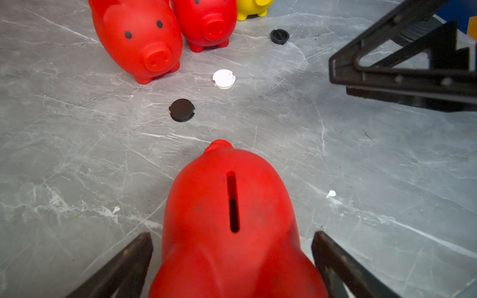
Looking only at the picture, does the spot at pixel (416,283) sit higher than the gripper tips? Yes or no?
no
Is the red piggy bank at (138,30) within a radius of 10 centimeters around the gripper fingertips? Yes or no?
no
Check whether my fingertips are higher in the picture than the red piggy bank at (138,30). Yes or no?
no
